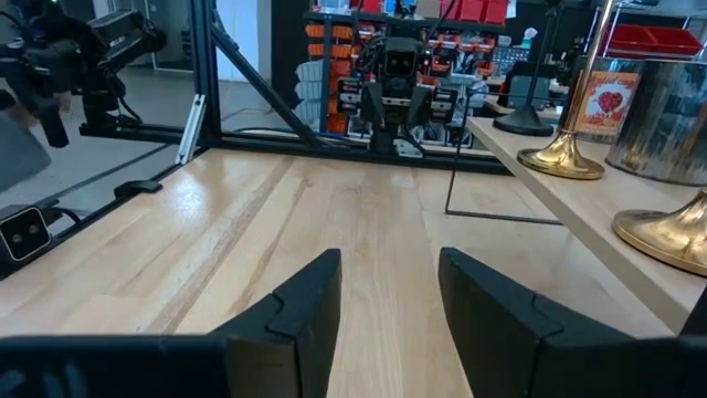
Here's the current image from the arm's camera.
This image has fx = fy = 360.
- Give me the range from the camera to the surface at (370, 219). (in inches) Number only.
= 20.2
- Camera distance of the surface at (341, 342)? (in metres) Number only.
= 0.301
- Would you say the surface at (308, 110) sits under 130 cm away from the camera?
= No.
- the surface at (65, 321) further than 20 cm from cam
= Yes.
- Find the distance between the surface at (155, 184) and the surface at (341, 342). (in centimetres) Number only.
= 41.7
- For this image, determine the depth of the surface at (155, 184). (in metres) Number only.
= 0.552
